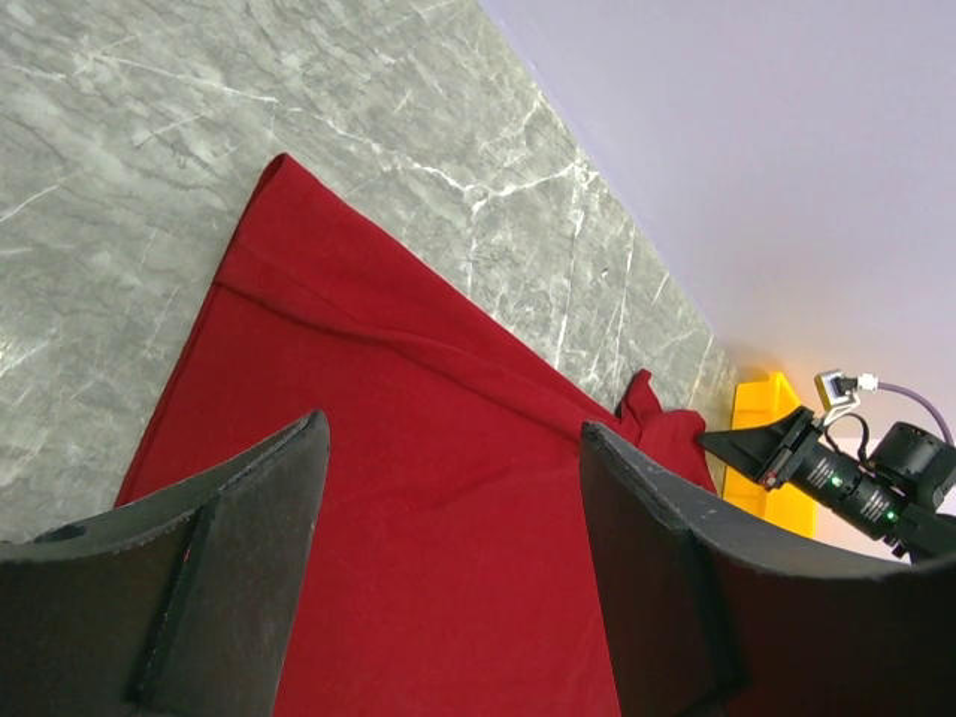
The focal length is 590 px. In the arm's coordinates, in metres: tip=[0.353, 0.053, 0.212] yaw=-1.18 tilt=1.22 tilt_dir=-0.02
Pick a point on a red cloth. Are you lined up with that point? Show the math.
Red cloth: at (450, 604)
Where the gripper would land if it went straight down: (165, 437)
Gap right in the picture ≈ 0.199 m
Gap up in the picture ≈ -0.110 m
Picture right, in the arm's axes = (cos(yaw), sin(yaw)) = (cos(-1.18), sin(-1.18)) = (0.381, -0.925)
Picture up, in the arm's axes = (-sin(yaw), cos(yaw)) = (0.925, 0.381)
Move = gap right · picture right + gap up · picture up = 0.199 · (0.381, -0.925) + (-0.110) · (0.925, 0.381) = (-0.026, -0.226) m
Goal = tip + move = (0.353, 0.053) + (-0.026, -0.226) = (0.327, -0.173) m
Length of the move = √((-0.026)² + (-0.226)²) = 0.227 m
Lined up (within 0.02 m)? 0.227 ≥ 0.02, so no
